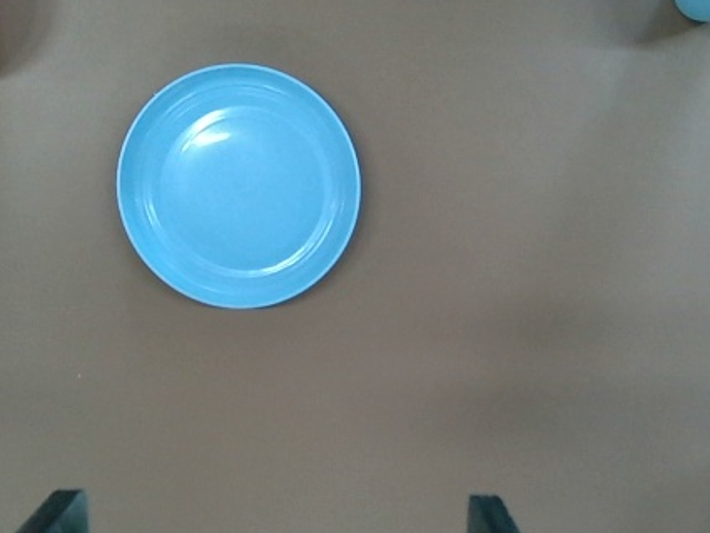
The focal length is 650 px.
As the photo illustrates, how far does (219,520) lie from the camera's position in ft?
1.932

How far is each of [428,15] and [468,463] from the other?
394 mm

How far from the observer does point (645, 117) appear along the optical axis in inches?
22.05

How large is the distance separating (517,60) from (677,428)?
1.187 ft

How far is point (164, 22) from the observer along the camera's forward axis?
52.8 cm

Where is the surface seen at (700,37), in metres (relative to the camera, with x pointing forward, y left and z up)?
(0.554, -0.290, 0.192)

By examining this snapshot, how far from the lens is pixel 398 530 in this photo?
0.599 m

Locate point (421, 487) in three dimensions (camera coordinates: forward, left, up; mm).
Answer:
(594, -61, -203)

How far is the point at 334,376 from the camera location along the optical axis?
0.576m

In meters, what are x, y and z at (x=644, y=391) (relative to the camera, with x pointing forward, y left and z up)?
(0.593, -0.261, -0.114)

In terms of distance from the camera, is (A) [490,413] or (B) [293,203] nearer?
(B) [293,203]

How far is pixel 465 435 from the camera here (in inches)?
23.20

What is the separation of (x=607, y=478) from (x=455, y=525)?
0.482 ft

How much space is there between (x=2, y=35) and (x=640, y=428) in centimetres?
65.3

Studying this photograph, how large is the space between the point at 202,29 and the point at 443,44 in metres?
0.200

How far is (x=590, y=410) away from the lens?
592 millimetres

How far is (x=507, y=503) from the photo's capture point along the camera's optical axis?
60.1 cm

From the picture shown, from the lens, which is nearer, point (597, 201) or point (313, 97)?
point (313, 97)

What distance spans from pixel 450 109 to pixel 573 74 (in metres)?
0.108

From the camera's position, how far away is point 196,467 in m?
0.581

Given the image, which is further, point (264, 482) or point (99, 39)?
point (264, 482)
